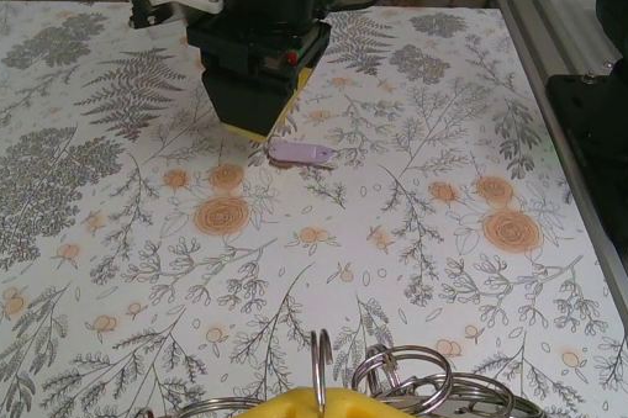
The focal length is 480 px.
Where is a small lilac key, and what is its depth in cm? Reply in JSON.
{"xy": [284, 152], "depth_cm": 38.5}
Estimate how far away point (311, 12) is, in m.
0.29
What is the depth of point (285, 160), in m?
0.38
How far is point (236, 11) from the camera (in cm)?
28.2
